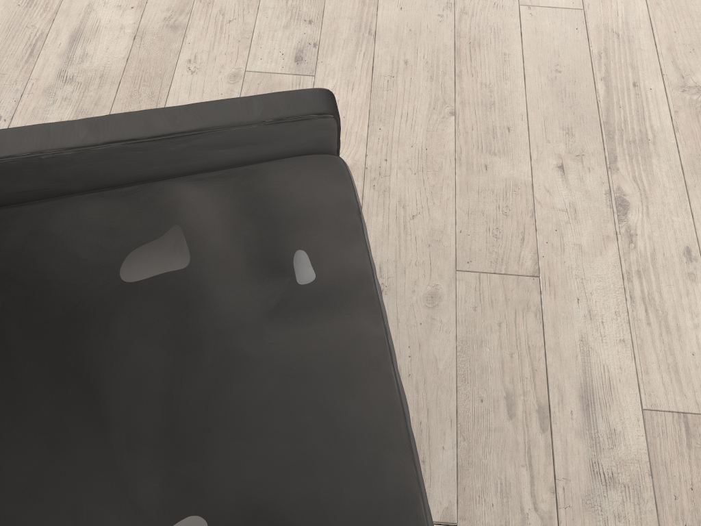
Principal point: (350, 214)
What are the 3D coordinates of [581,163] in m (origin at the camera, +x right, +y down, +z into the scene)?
(0.66, -0.15, 1.74)

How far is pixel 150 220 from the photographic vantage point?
105cm

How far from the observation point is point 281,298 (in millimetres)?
973

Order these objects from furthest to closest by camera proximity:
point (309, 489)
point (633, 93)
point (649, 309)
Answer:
point (633, 93)
point (649, 309)
point (309, 489)

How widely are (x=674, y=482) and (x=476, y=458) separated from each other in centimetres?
44

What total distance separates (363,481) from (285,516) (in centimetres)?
12

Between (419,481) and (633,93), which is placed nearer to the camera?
(419,481)

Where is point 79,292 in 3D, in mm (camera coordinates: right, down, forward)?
(-442, 128, 989)

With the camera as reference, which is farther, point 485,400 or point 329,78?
point 329,78

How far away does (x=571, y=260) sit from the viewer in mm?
1594

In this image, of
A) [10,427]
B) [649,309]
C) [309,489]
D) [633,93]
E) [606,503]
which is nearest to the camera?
[309,489]

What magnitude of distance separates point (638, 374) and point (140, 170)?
1224mm

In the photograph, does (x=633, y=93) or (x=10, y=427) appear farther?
(x=633, y=93)

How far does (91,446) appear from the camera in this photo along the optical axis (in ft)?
2.88

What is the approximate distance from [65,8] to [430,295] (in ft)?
4.96

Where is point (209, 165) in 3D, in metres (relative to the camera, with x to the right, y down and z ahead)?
(-0.27, -0.09, 1.14)

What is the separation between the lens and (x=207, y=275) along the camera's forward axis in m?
0.99

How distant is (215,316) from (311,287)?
16 cm

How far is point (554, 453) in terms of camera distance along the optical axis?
1368mm

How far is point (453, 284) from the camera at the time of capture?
1.56 m

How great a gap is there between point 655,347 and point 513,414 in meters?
0.40

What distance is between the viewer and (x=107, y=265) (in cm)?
101

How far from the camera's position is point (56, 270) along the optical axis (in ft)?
3.32
